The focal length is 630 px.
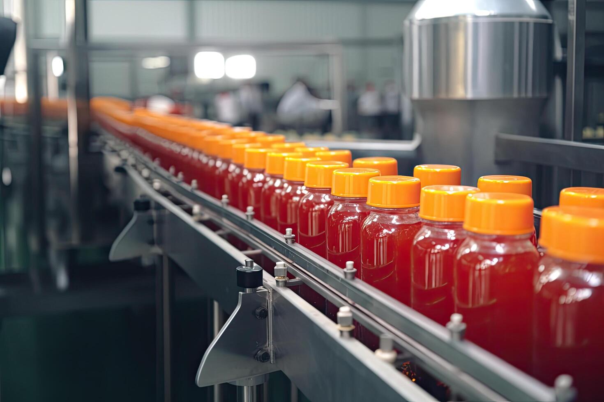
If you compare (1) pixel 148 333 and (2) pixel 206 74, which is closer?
(1) pixel 148 333

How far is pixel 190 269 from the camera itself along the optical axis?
1202mm

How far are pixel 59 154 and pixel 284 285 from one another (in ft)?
15.7

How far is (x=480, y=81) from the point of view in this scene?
1.44 metres

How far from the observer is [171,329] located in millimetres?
1615

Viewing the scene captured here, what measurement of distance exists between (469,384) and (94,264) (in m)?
3.12

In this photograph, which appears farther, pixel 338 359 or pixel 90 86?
pixel 90 86

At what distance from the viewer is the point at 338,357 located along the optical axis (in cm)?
60

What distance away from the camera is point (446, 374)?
0.49m

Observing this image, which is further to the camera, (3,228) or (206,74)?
(206,74)

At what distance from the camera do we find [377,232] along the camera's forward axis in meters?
0.67

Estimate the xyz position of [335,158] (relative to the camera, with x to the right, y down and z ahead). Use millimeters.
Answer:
(54, -70, 1037)

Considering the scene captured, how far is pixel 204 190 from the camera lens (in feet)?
4.64

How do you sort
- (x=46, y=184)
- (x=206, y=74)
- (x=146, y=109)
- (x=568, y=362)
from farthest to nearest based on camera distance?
(x=206, y=74) → (x=46, y=184) → (x=146, y=109) → (x=568, y=362)

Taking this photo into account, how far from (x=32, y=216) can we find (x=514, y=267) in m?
4.66

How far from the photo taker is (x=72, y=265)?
336 cm

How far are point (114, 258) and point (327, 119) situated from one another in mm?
5707

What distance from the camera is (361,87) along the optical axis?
1330 cm

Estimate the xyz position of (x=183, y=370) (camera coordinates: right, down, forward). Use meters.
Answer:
(-0.33, 0.47, 1.75)

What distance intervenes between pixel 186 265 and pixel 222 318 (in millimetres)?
145

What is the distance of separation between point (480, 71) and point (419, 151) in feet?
1.17

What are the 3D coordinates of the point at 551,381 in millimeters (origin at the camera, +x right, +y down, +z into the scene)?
(190, 138, 482)

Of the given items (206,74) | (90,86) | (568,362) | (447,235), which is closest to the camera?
(568,362)
